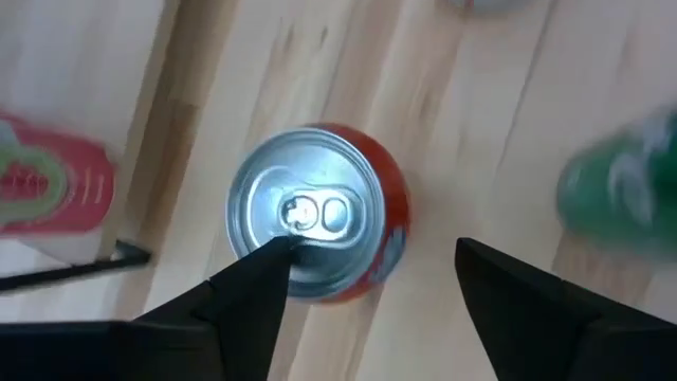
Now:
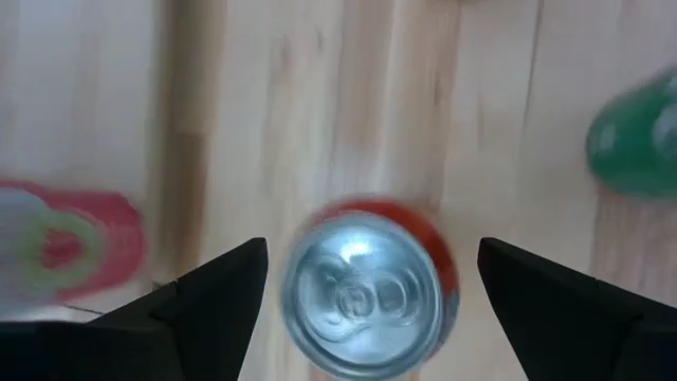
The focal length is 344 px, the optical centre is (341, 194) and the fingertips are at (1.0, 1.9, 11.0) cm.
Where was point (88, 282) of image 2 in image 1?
[46, 221]
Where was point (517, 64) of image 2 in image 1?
[509, 91]
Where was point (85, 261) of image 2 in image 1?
[44, 200]
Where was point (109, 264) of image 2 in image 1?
[72, 209]
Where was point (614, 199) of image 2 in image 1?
[574, 243]
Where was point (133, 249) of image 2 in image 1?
[102, 199]
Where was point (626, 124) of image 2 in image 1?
[589, 169]
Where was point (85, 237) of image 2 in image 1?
[50, 177]
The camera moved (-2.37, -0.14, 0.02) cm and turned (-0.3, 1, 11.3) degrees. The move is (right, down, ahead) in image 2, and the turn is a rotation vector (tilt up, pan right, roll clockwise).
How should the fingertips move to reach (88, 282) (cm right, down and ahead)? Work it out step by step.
Same point in image 1: (46, 221)
Lens distortion: small
With the camera's turn undone = (46, 221) rotated by (0.3, -1, -11.3) degrees = (47, 278)
Shift in x = 47 - 88 = -41 px
Pixels from centre = 47 - 341 = -294 px
Depth = (focal length * move right - pixels from centre * move ahead) / shift = (344 * (-2.37) - (-294) * 0.02) / (-41) = (-815.28 - (-5.88)) / (-41) = -809.4 / (-41) = 19.7 cm
Right of the camera ≈ -14.7 cm
Down from the camera ≈ 5.1 cm
Offset = (right, down, depth) - fingertips = (-14.7, 5.1, 19.7) - (1.0, 1.9, 11.0) = (-15.7, 3.2, 8.7) cm
Between the fingers? no
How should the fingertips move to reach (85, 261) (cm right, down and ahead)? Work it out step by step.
Same point in image 1: (44, 200)
Lens distortion: small
With the camera's turn undone = (44, 200) rotated by (0.3, -1, -11.3) degrees = (40, 258)
Shift in x = 40 - 85 = -45 px
Pixels from centre = 40 - 341 = -301 px
Depth = (focal length * move right - pixels from centre * move ahead) / shift = (344 * (-2.37) - (-301) * 0.02) / (-45) = (-815.28 - (-6.02)) / (-45) = -809.26 / (-45) = 18.0 cm
Right of the camera ≈ -13.6 cm
Down from the camera ≈ 3.6 cm
Offset = (right, down, depth) - fingertips = (-13.6, 3.6, 18.0) - (1.0, 1.9, 11.0) = (-14.6, 1.7, 7.0) cm
Between the fingers? no
